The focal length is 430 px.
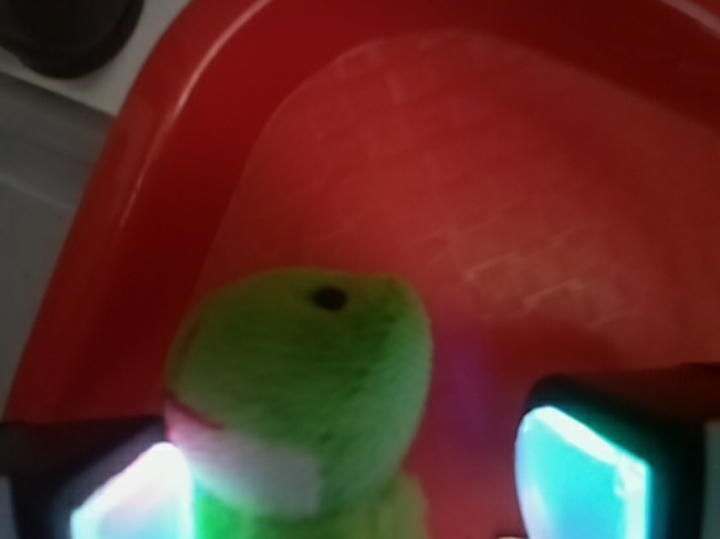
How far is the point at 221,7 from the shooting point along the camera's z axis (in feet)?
0.250

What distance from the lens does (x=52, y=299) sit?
77 millimetres

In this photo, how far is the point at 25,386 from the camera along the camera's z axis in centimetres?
7.8

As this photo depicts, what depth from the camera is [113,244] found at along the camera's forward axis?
0.252ft

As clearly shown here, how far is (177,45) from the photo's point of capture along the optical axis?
3.01 inches

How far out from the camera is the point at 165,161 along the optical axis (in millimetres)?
79

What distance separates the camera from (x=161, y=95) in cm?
7.6

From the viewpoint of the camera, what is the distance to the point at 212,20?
76 millimetres

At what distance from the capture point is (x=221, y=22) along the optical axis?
0.076 m
